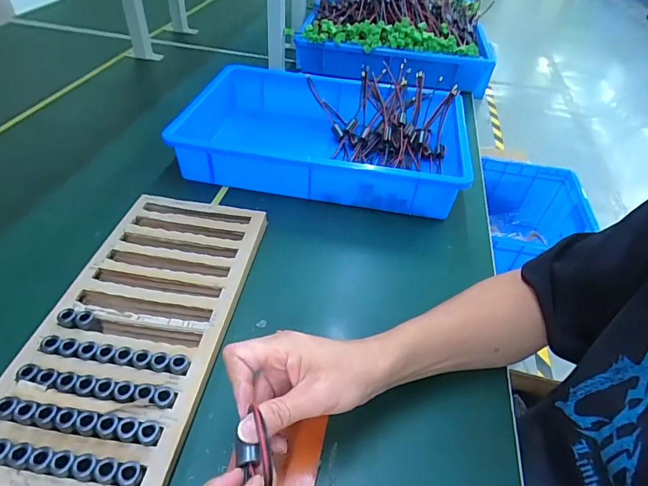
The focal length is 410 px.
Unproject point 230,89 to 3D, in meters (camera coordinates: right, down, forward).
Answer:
(-0.159, -0.262, 0.702)

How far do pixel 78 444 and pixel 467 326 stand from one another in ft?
1.14

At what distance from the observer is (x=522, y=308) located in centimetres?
38.6

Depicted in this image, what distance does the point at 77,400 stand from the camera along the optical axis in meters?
0.34

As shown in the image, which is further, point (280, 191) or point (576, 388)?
point (280, 191)

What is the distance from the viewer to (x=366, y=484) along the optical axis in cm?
34.0

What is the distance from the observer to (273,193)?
601mm

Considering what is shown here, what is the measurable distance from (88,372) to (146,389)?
0.06 metres

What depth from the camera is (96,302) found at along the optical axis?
43.0 cm

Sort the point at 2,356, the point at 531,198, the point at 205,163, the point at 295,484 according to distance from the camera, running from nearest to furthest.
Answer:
the point at 295,484
the point at 2,356
the point at 205,163
the point at 531,198

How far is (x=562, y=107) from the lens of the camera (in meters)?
2.46

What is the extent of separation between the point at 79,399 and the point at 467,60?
86.0 cm

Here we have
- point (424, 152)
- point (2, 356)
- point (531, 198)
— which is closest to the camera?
point (2, 356)

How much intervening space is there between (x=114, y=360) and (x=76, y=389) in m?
0.04

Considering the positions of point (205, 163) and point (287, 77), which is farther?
point (287, 77)

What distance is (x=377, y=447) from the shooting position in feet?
1.19

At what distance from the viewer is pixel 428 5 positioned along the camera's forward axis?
0.94m

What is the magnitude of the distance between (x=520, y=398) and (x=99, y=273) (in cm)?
52.5

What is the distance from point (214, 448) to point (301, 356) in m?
0.12

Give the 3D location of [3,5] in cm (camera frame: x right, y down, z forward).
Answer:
(-130.3, -96.4, 166.8)

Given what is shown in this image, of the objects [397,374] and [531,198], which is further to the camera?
[531,198]

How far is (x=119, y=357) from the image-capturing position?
36.8 cm

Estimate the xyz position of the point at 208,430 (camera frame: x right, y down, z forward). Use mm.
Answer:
(-103, 167, 358)
